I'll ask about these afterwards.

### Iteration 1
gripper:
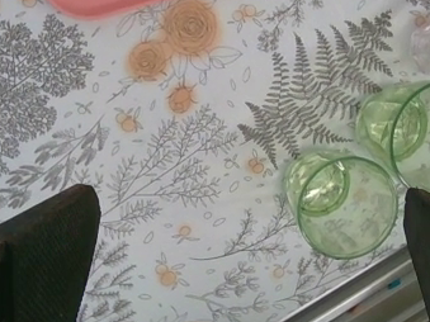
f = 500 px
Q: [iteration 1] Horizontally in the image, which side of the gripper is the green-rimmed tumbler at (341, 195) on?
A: Right.

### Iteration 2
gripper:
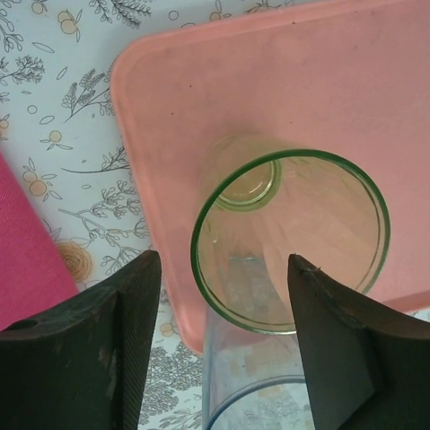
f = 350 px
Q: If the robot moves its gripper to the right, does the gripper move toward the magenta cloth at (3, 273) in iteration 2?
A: No.
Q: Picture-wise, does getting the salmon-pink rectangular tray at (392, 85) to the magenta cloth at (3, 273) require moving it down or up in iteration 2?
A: Down.
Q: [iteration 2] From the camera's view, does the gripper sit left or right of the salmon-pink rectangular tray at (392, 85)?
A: Left.
